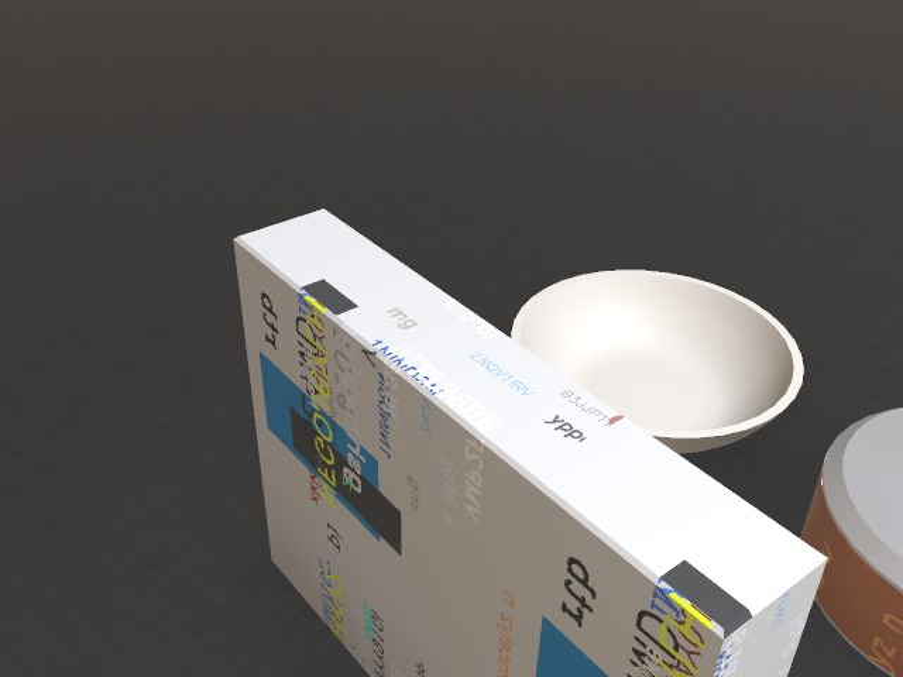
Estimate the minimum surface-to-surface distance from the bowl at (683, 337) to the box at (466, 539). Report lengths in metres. ~0.065 m
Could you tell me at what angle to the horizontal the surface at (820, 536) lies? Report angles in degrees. ~90°
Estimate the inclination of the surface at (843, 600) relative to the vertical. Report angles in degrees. ~0°
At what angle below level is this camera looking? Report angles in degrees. ~35°
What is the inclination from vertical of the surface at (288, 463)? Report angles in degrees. ~0°
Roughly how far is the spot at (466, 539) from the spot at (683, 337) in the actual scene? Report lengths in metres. ~0.194 m
